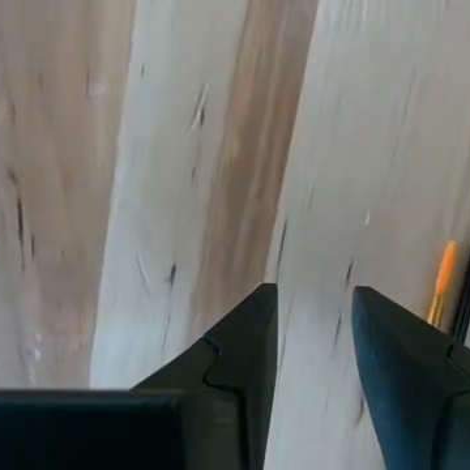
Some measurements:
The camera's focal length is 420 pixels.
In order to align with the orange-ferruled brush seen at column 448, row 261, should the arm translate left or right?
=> right
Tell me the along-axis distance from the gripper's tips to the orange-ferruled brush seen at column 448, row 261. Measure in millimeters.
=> around 14 mm
